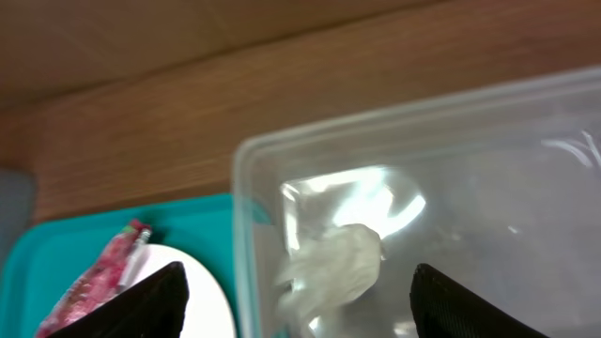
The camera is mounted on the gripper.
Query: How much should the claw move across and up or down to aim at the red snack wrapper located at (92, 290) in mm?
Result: 201 mm left / 160 mm down
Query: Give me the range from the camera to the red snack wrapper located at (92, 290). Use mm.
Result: Approx. 294 mm
